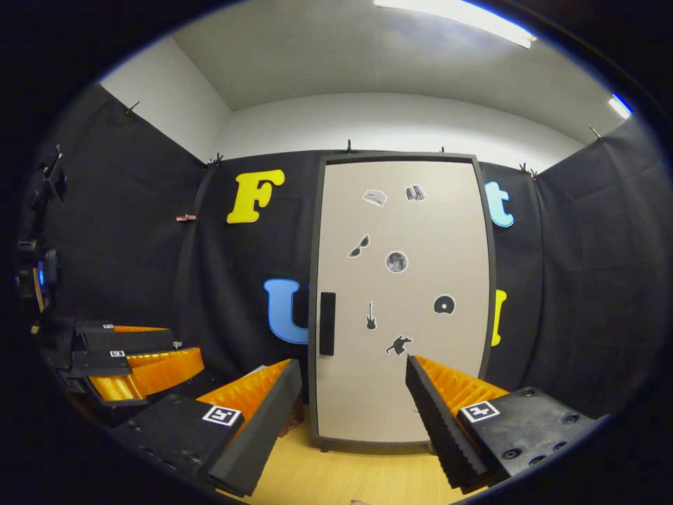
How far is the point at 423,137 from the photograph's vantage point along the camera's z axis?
3.382 ft

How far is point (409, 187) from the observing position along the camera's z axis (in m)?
0.41

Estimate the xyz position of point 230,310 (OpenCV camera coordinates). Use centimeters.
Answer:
(-45.4, 27.6, 86.2)

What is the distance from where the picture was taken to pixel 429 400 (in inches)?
3.29

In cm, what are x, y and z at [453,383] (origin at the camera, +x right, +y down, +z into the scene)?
(6.2, 7.9, 8.9)

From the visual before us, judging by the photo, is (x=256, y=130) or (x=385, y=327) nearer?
(x=385, y=327)

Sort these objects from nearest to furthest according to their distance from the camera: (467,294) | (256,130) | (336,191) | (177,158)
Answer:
1. (467,294)
2. (336,191)
3. (177,158)
4. (256,130)

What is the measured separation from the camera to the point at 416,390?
106 mm

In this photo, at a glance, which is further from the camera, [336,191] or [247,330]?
[247,330]

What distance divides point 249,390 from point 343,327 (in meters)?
0.29

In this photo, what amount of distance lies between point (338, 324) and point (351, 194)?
27.8cm

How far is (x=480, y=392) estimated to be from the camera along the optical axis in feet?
0.24

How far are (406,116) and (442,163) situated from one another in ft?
3.38

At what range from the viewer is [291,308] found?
0.86 meters

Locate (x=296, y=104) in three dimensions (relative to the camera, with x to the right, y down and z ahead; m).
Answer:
(-0.321, -1.259, 1.336)

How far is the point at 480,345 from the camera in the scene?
31.0 centimetres

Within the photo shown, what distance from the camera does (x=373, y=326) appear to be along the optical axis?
1.193 feet

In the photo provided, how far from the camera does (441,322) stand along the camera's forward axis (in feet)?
1.11

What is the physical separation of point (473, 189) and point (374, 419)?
55.6 cm

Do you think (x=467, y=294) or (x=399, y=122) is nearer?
(x=467, y=294)

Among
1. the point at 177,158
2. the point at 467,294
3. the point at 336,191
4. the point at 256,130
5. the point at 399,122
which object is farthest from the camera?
the point at 256,130

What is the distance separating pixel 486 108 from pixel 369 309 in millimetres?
1754
